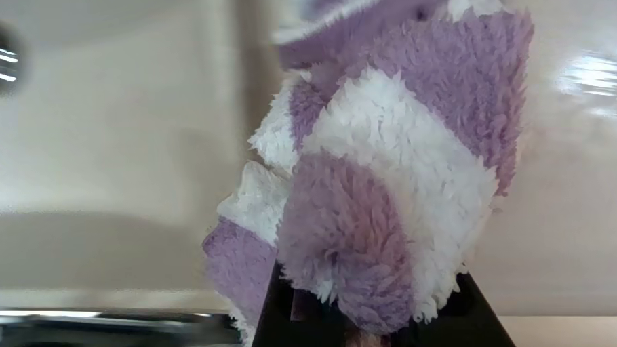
**So how far away from us is the point at <233, 70> in this picture?
(A) 23.7in
(B) 43.3in
(C) 13.0in**
C

**the point at <66, 127> vs the point at <198, 81>, which is further away
(A) the point at <198, 81>
(B) the point at <66, 127>**
B

**I need to know which is nearer the camera, the point at <603, 1> or the point at <60, 177>.
(A) the point at <60, 177>
(B) the point at <603, 1>**
B

**the point at <189, 194> further than 10in from cam
(A) No
(B) Yes**
B

**Tell me the distance from the viewpoint to the point at <158, 69>.
(A) 8.9in
(B) 15.5in**
B

**Measure how far the point at <66, 127> and the point at <198, 81> are from each other.
(A) 14.1in
(B) 6.9in**
B

